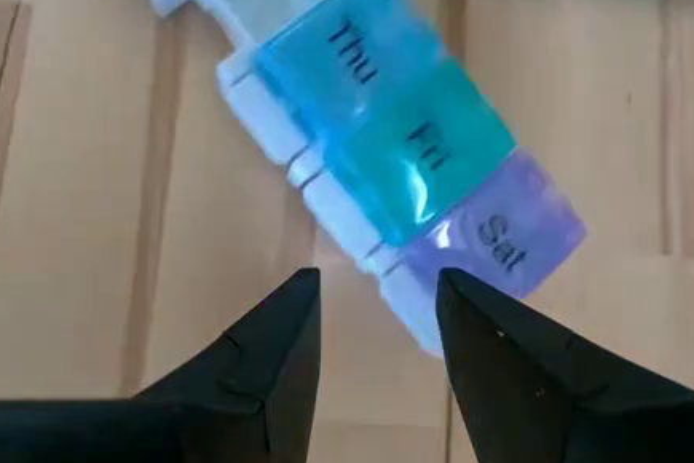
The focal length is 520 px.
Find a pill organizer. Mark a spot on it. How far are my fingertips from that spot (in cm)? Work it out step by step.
Where the fingertips would meet: at (389, 292), depth ≈ 10.9 cm
Pill organizer: at (361, 107), depth ≈ 12.8 cm
Forward = object depth - fingertip depth = 12.8 - 10.9 = 1.9 cm
Right of the fingertips ≈ -0.5 cm
Down from the fingertips ≈ -4.2 cm
Distance = sqrt(forward^2 + right^2 + down^2) = sqrt(1.9^2 + (-0.5)^2 + (-4.2)^2) = 4.6 cm
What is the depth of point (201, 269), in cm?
15.2
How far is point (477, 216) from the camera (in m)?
0.131
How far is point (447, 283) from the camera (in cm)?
10.0
